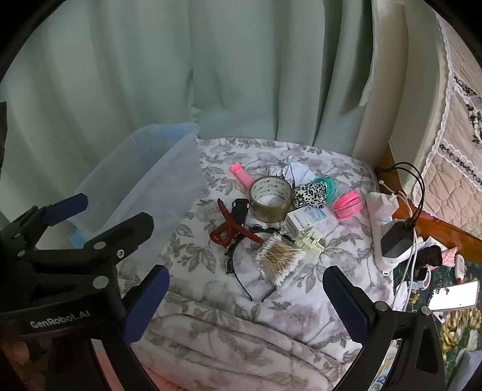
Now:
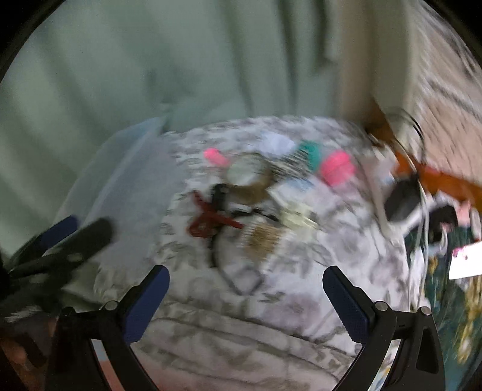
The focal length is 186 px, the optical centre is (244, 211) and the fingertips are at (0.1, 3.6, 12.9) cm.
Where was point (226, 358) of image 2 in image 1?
[241, 353]
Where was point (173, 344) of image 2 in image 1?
[190, 339]
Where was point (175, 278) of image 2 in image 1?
[190, 278]
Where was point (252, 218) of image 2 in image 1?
[271, 235]
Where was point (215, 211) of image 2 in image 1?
[237, 223]
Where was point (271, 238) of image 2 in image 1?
[286, 255]
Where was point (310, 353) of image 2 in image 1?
[309, 354]
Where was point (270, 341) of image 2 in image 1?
[277, 342]
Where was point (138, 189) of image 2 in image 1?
[159, 187]
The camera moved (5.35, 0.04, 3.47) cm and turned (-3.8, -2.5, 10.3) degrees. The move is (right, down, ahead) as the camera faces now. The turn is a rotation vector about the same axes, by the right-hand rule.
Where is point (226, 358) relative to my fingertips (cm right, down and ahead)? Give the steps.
In image 1: (241, 353)
Lens distortion: too large to triangulate
Depth by eye ≈ 15.1 cm
Right of the camera ≈ -1.9 cm
Down from the camera ≈ 15.7 cm
Offset = (right, down, depth) - fingertips = (-1.9, 15.7, 15.1) - (0.1, 3.6, 12.9) = (-2.0, 12.1, 2.2) cm
Would closing now pinch that exact spot? no
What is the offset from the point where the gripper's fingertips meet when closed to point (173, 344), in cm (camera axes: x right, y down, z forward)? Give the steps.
In image 1: (190, 339)
Lens distortion: too large to triangulate
Depth by eye ≈ 16.5 cm
Right of the camera ≈ -8.3 cm
Down from the camera ≈ 15.7 cm
Offset = (right, down, depth) - fingertips = (-8.3, 15.7, 16.5) - (0.1, 3.6, 12.9) = (-8.4, 12.1, 3.6) cm
Would closing now pinch that exact spot? no
